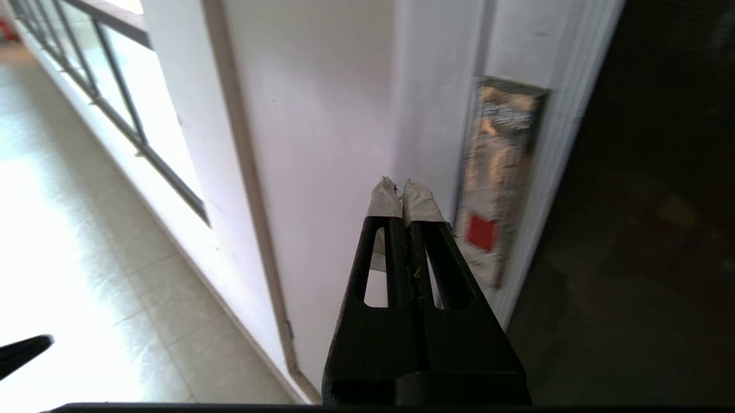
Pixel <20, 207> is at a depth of 2.43 metres.
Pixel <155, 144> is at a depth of 1.96 metres.
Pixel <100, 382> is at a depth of 1.58 metres.
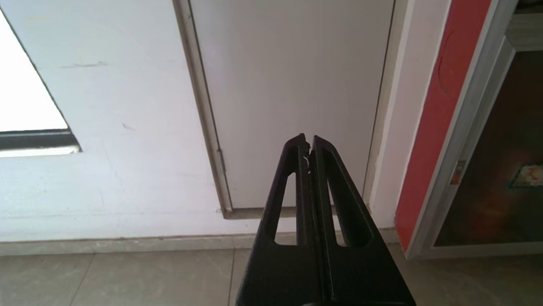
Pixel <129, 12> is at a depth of 0.81 metres.
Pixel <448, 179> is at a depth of 0.88 metres.
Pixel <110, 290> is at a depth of 1.31 metres.
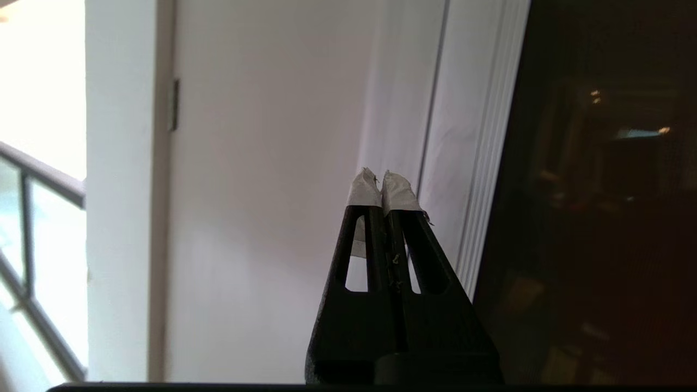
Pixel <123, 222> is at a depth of 0.84 metres.
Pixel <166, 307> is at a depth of 0.78 metres.
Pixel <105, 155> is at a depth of 0.87 metres.
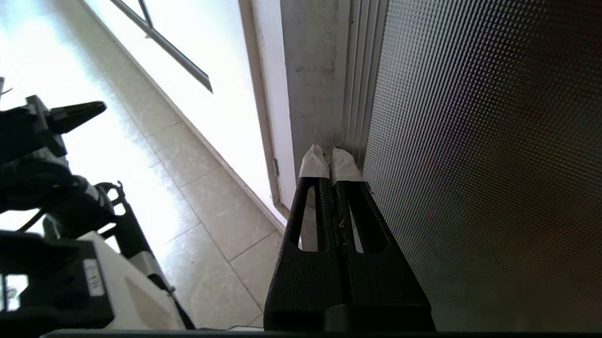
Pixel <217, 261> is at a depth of 1.50 metres.
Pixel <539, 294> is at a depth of 0.29 metres.
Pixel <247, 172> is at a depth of 1.53 metres.
